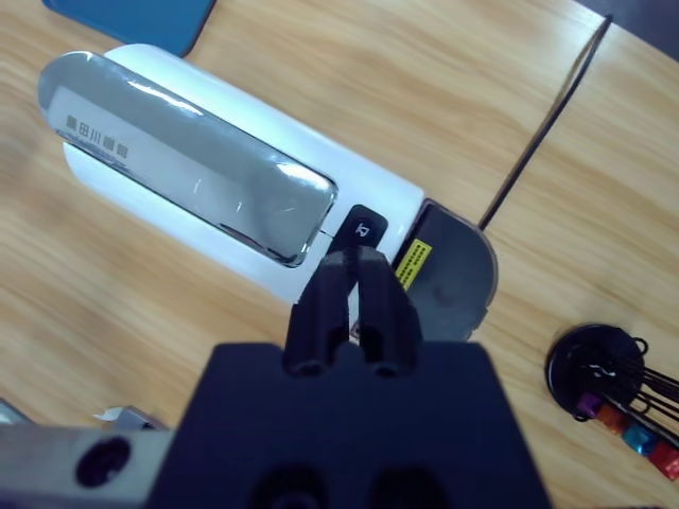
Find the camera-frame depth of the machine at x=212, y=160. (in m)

0.159 m

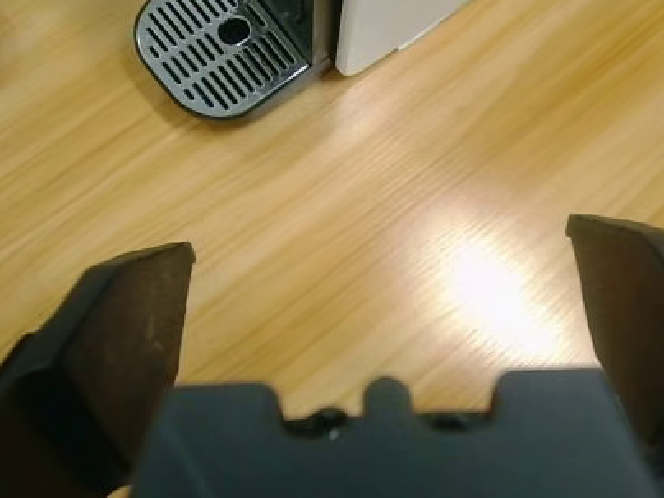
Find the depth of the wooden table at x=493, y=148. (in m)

0.330 m

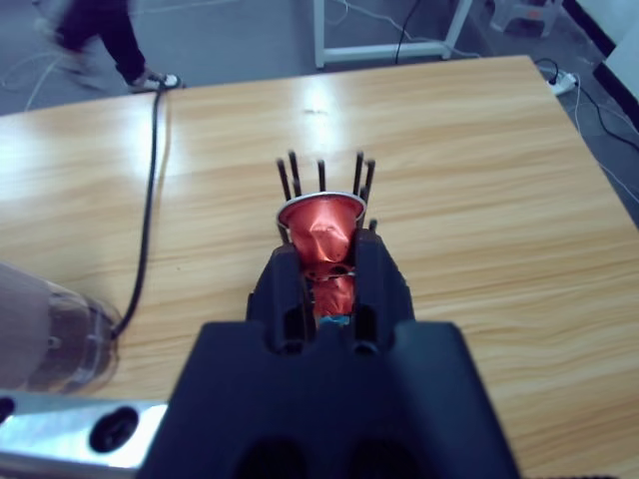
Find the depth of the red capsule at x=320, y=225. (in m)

0.119 m

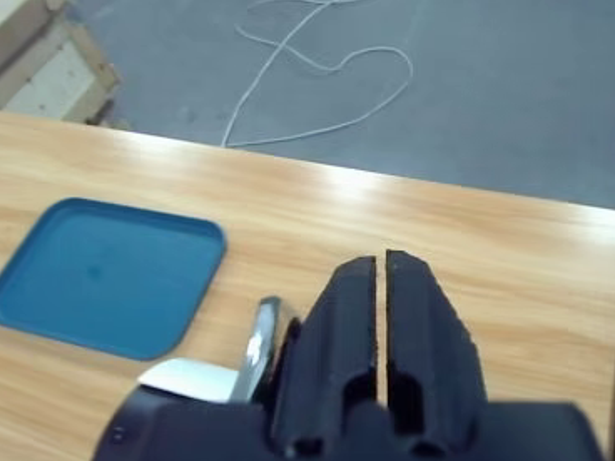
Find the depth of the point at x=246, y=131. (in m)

1.821 m

